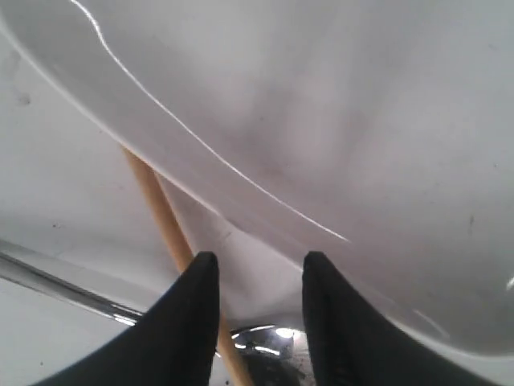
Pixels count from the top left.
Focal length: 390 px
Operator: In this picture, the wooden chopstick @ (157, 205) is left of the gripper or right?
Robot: left
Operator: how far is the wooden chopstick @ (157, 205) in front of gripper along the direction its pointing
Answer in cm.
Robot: 3
